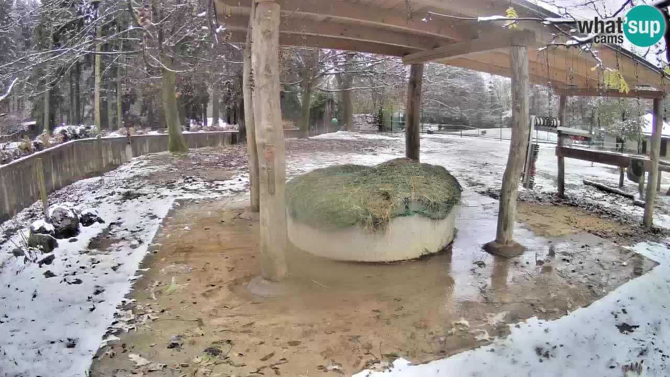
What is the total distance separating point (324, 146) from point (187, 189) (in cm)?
967

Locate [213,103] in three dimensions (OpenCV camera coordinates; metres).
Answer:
(-7.25, -5.09, 27.61)

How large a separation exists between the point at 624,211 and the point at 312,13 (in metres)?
6.91

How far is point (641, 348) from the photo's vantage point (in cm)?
376

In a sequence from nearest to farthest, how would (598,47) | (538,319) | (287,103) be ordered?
1. (538,319)
2. (598,47)
3. (287,103)

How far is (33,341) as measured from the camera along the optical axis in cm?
366

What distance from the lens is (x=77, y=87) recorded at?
83.1ft

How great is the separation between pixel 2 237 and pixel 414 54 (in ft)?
25.3

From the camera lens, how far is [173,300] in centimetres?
443

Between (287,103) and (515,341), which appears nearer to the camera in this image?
(515,341)

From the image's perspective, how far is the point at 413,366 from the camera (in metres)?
3.30

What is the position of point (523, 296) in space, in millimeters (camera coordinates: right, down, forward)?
(1903, 1088, 4668)

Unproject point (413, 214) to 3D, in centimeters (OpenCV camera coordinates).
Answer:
(96, 32, 562)

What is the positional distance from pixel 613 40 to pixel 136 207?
7.67 metres

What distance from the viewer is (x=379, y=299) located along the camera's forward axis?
451 centimetres

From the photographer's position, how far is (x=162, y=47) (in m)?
11.4

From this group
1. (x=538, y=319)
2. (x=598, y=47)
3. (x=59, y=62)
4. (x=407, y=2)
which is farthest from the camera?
(x=59, y=62)

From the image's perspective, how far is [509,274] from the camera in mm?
5324

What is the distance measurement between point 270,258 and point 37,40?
65.8ft

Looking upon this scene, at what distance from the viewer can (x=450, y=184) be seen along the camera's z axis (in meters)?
6.46

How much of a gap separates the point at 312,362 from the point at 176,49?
1530 cm

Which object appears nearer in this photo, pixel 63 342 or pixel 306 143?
pixel 63 342

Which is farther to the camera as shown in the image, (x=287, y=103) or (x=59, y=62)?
(x=287, y=103)
